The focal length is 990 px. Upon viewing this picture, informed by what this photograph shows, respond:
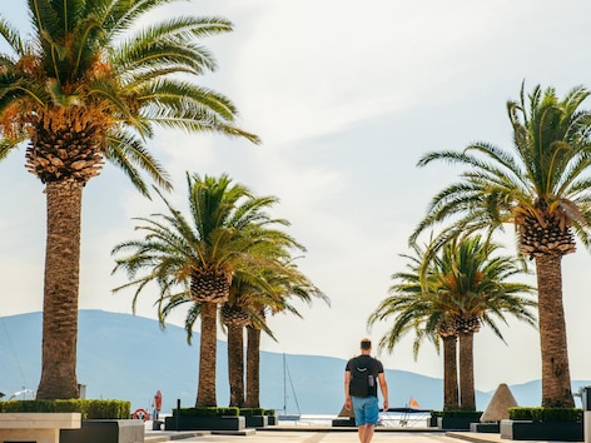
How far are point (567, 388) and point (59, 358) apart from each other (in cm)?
1459

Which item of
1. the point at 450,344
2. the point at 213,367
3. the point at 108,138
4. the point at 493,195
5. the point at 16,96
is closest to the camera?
the point at 16,96

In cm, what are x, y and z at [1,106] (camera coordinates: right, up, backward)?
(-516, 201, -1750)

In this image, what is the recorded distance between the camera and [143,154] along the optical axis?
23080mm

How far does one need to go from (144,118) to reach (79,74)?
2773 mm

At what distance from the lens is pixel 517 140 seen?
2735 cm

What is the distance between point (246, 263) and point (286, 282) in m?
6.09

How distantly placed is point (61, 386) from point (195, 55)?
709cm

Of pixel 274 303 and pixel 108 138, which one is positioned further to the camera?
pixel 274 303

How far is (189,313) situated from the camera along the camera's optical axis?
42.7 metres

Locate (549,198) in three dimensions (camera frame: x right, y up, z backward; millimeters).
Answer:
(6979, 637, -27145)

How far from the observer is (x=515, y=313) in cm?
4107

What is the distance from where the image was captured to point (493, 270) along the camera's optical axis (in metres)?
40.5

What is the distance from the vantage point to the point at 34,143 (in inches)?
761

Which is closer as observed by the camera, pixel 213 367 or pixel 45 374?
pixel 45 374

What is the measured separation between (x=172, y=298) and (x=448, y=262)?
1148 cm

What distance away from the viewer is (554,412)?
25283 millimetres

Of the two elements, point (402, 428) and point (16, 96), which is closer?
point (16, 96)

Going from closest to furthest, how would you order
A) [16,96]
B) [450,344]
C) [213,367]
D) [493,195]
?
[16,96], [493,195], [213,367], [450,344]

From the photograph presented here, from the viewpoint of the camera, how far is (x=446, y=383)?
45.8m

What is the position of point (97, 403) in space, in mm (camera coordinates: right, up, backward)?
(-3408, -3130, -17083)

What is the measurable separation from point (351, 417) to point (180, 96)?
27.7 metres

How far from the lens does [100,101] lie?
62.9 feet
